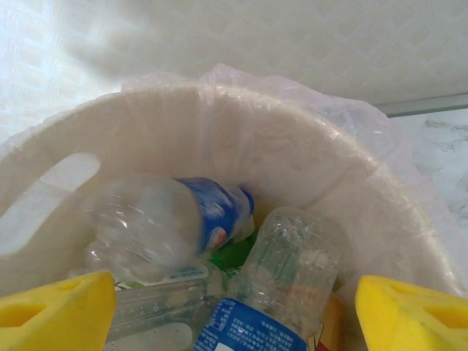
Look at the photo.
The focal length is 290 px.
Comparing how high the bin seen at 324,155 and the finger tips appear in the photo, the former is higher.
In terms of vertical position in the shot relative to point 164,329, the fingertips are further up.
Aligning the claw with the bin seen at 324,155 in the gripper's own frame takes 5 centimeters to the right and 2 centimeters up.
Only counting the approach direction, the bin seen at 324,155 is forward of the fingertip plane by 8 centimeters.
